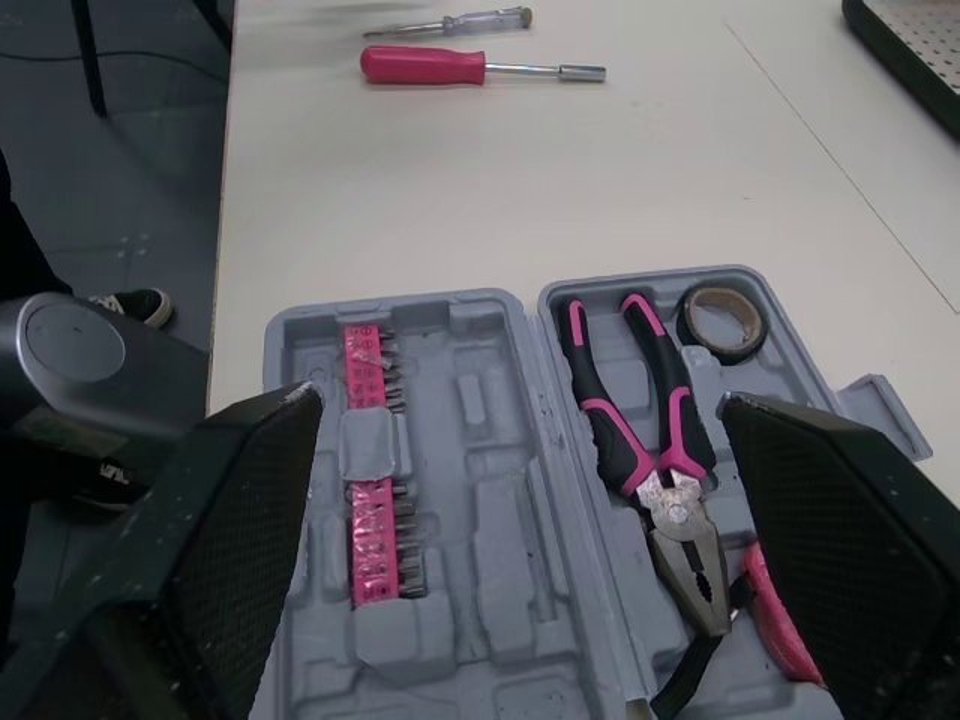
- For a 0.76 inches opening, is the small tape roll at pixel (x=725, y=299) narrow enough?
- No
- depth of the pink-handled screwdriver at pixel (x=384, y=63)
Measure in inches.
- 16 inches
